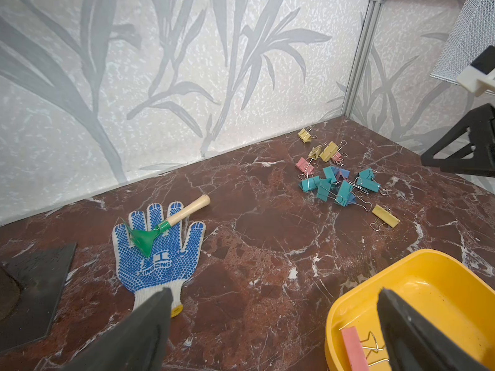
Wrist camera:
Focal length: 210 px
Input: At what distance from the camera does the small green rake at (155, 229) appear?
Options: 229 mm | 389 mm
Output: 389 mm
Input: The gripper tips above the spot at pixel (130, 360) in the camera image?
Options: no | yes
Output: yes
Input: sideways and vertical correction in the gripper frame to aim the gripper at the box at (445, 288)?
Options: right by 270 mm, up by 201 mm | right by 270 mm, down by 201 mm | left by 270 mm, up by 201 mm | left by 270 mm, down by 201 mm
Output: right by 270 mm, down by 201 mm
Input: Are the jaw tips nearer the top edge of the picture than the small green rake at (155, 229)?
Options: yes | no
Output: no
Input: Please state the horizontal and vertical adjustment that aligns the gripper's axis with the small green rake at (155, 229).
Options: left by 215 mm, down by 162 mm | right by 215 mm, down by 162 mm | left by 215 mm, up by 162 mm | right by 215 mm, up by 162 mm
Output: left by 215 mm, down by 162 mm
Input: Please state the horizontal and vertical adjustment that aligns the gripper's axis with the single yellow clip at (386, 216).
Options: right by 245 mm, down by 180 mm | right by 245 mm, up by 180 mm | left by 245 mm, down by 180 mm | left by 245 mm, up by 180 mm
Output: right by 245 mm, down by 180 mm
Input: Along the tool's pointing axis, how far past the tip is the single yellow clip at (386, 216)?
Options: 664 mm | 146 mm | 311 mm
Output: 311 mm
